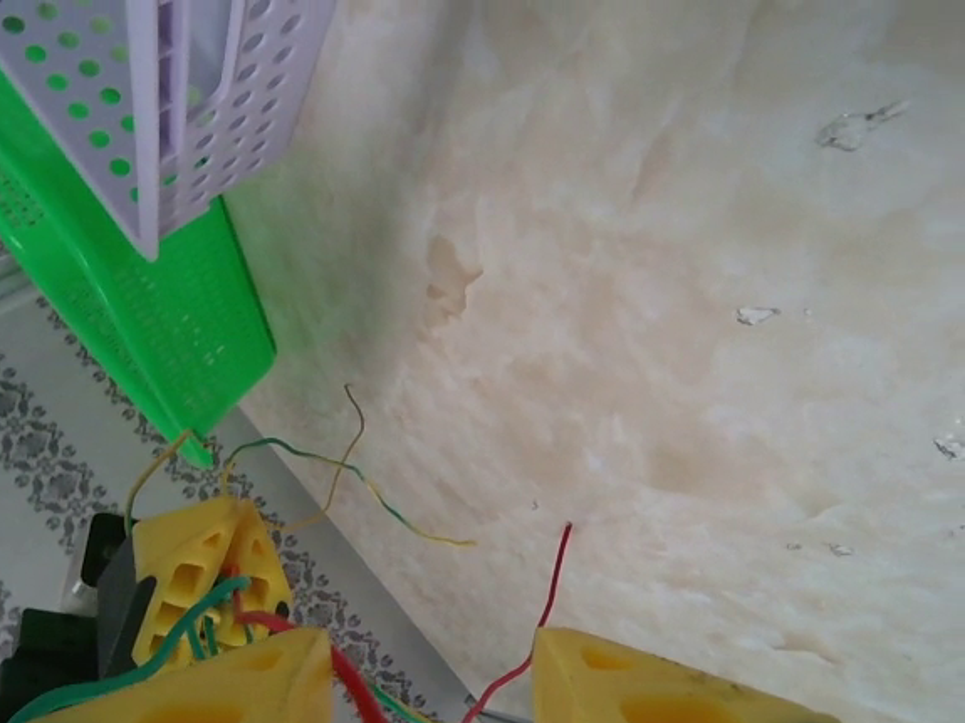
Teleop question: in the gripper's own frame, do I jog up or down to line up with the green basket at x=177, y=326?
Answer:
down
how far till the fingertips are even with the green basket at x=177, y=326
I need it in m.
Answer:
0.315
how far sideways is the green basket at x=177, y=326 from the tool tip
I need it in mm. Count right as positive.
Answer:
-152
